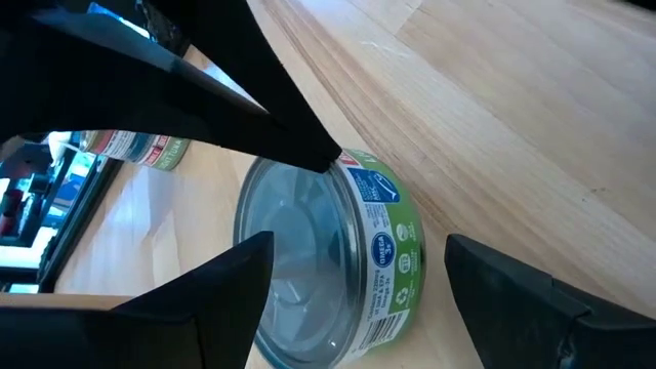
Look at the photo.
Prompt: Please report the up or down distance, in the wrist camera image, between the gripper's pointing line and the canned seafood tin at (340,215).
Response: 1.2 cm up.

Prompt: Estimate the camera's range to the canned seafood tin at (340,215).
Response: 10.3 cm.

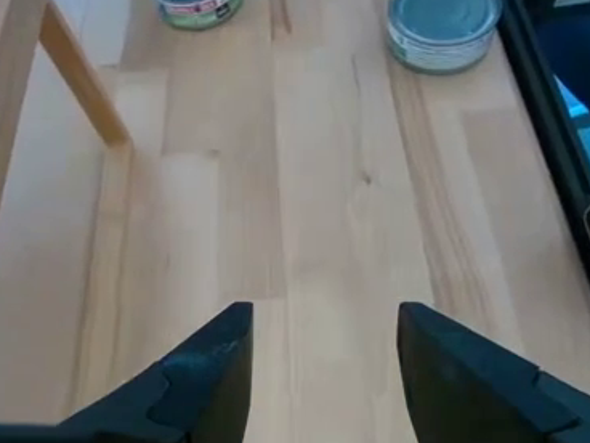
Prompt: Please report the up or down distance, in the wrist camera image, between the gripper's pointing line and the tin at (444,5).
Response: 8.8 cm up.

Prompt: Estimate the camera's range to the tin at (444,5).
Response: 40.9 cm.

